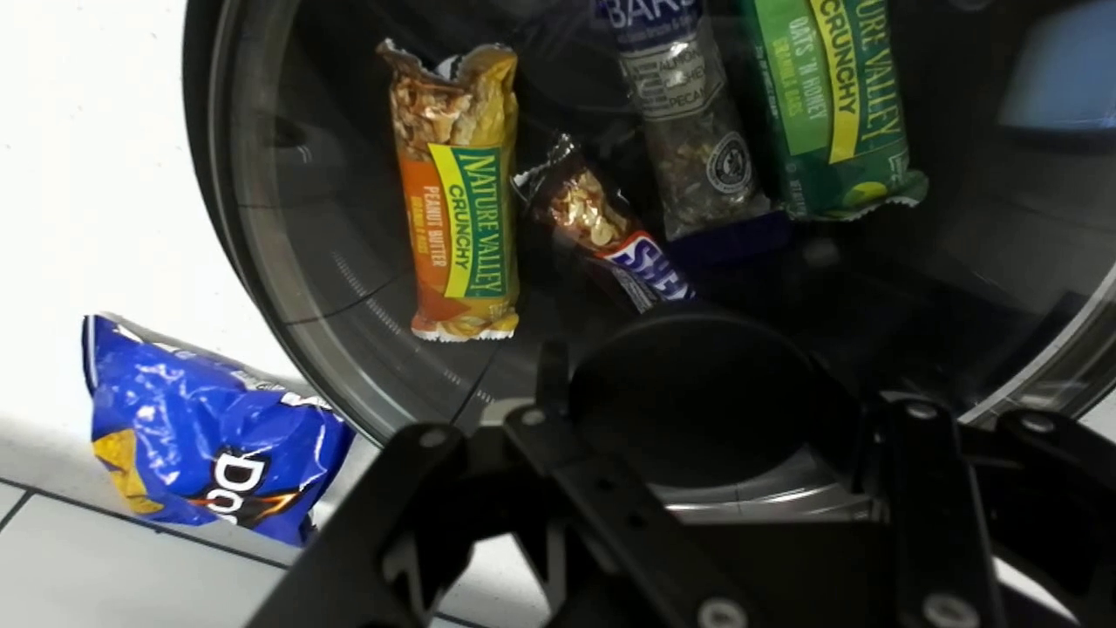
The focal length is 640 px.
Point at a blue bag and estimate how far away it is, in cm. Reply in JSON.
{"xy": [219, 447], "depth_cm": 30.3}
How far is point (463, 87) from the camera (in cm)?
21.0
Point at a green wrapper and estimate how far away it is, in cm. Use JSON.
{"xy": [819, 37], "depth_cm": 18.8}
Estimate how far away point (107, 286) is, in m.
0.31
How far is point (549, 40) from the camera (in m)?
0.22
